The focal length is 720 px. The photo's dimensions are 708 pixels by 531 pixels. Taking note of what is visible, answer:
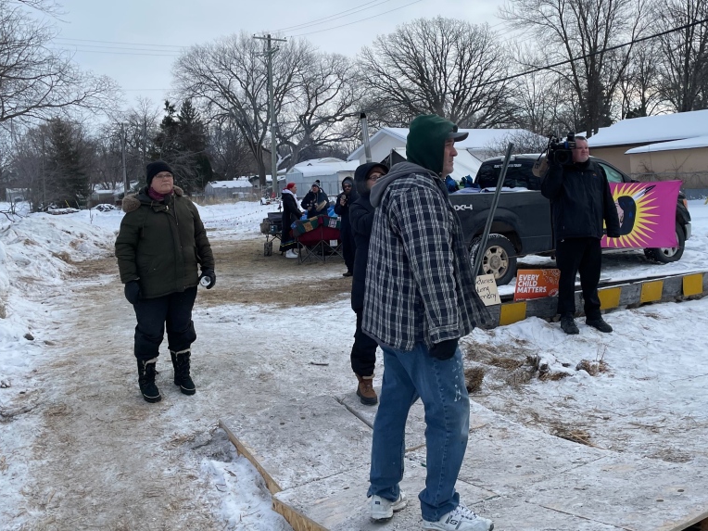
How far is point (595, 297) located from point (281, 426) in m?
4.10

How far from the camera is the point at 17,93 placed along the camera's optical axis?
15968mm

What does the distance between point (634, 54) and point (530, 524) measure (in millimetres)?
49549

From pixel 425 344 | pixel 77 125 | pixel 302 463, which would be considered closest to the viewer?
pixel 425 344

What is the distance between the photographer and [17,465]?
4.80m

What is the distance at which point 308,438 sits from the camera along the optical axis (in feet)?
16.1

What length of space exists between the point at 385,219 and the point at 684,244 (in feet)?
32.3

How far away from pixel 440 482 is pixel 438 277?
0.88 meters

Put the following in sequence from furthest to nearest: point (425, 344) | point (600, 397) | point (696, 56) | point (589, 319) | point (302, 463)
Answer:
point (696, 56), point (589, 319), point (600, 397), point (302, 463), point (425, 344)

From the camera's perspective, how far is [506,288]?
9.58 meters

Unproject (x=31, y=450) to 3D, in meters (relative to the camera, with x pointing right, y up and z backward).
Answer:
(-2.18, -1.26, -5.02)

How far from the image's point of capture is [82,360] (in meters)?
7.15

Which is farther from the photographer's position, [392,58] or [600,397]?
[392,58]

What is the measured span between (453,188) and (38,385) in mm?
6321

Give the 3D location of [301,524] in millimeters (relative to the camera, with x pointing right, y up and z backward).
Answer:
(-258, -1283, -3590)

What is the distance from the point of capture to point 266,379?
249 inches

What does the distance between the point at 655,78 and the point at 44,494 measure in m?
50.4

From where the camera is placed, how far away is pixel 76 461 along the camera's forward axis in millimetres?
4836

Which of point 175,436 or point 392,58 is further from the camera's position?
point 392,58

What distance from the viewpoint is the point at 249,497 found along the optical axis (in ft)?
13.9

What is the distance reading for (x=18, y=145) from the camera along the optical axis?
910 inches

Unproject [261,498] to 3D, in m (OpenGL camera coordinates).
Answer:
(-0.53, -1.35, -4.23)

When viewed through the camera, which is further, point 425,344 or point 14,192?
point 14,192
